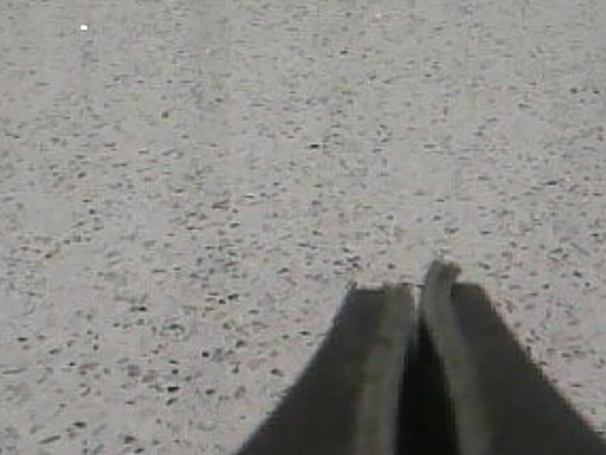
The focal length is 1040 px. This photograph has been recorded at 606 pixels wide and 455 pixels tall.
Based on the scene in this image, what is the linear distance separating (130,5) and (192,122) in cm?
10.0

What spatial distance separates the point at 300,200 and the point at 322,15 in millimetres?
126

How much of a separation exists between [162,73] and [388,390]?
26.2cm

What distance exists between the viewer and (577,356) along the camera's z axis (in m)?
0.221

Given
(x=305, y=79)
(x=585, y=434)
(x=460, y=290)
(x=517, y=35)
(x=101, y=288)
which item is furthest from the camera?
(x=517, y=35)

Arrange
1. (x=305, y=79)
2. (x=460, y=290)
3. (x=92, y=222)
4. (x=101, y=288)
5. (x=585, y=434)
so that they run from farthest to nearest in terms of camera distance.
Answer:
(x=305, y=79) > (x=92, y=222) > (x=101, y=288) > (x=460, y=290) > (x=585, y=434)

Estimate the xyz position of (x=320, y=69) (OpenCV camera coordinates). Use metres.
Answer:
(0.005, -0.052, 0.340)

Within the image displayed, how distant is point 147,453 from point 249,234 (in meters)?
0.072

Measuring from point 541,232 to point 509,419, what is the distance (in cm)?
17.9

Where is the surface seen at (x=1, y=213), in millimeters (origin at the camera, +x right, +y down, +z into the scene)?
(-75, -4, 274)

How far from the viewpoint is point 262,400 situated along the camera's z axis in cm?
21.3

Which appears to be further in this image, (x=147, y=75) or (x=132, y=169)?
(x=147, y=75)

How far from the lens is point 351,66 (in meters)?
0.341

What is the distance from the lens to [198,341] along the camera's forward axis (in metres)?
0.229

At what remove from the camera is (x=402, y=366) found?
0.329ft

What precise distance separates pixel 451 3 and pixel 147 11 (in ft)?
0.372

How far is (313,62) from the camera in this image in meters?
0.345

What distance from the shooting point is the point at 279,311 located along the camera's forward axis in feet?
0.775

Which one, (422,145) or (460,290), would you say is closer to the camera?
(460,290)

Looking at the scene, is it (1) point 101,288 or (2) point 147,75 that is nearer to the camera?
(1) point 101,288

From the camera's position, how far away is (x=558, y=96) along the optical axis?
1.052 ft

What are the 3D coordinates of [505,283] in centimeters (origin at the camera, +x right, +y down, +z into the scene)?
(4.7, 1.3, 24.1)

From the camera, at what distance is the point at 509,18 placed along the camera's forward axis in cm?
37.6
